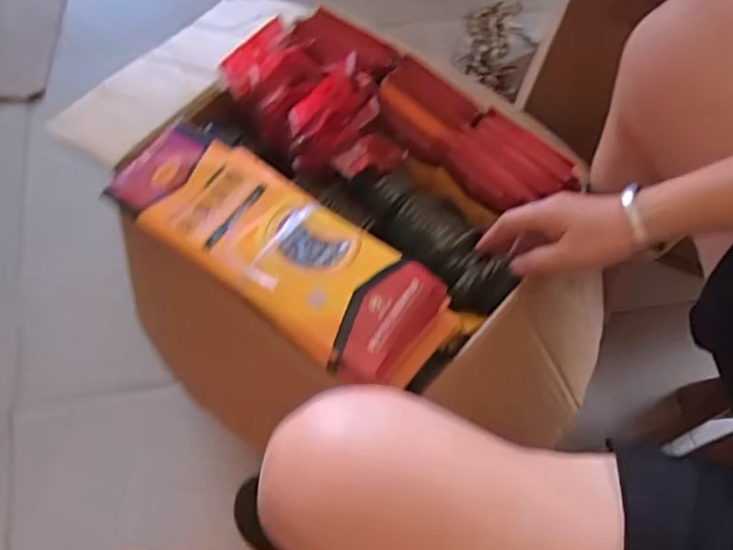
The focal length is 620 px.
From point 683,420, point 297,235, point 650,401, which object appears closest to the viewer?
point 297,235

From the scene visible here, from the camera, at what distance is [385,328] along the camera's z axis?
50.8 centimetres

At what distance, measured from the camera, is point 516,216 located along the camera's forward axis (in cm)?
52.0

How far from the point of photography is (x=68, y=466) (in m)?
0.787

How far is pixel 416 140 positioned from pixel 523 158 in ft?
0.367

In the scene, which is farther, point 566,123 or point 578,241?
point 566,123

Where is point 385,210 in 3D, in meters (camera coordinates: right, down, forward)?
(0.020, -0.068, 0.647)

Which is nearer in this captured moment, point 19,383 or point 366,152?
point 366,152

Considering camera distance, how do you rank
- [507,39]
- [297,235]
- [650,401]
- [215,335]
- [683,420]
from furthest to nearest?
[507,39], [650,401], [683,420], [215,335], [297,235]

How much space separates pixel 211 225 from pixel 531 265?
0.279 m

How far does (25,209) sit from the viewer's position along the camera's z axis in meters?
1.145

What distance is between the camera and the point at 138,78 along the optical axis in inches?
25.93

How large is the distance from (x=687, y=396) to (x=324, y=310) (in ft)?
1.817

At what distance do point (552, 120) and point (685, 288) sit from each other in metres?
0.319

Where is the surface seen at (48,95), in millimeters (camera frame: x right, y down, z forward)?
(-476, -268, 923)

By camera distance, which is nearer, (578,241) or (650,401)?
(578,241)

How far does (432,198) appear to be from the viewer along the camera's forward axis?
65.9 cm

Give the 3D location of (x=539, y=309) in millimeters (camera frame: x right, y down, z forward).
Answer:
(161, 32, 571)

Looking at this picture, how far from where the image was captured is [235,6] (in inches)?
30.13

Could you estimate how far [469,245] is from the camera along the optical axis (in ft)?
2.064

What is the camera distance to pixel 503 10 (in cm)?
110.1

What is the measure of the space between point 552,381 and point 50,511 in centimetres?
62.8

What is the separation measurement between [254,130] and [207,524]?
512mm
